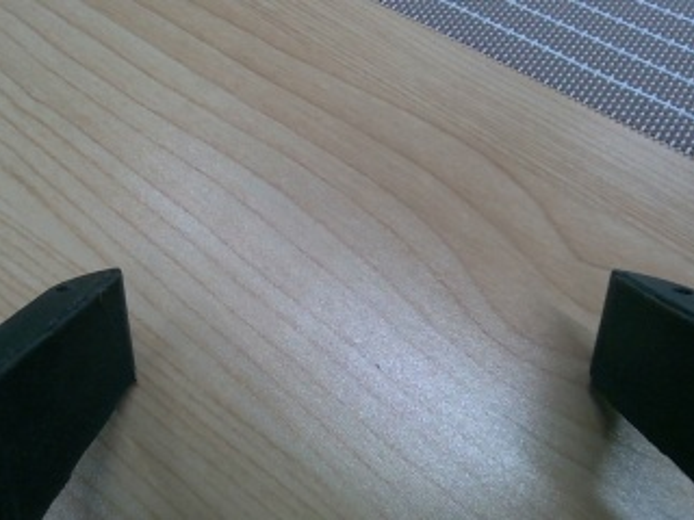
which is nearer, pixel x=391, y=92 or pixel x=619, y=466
Pixel x=619, y=466, I think.

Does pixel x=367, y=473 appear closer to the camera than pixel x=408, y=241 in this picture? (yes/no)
yes

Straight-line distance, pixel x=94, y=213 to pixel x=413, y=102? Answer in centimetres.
The distance is about 8.7 cm.

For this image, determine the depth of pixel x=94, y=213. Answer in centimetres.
It's roughly 10.9 cm from the lens.

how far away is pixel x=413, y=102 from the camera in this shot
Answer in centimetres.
Roughly 12.9 cm from the viewpoint.

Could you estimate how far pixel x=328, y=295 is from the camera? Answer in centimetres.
Its depth is about 10.3 cm.

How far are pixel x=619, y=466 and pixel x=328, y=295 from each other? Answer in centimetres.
That's roughly 6.4 cm.

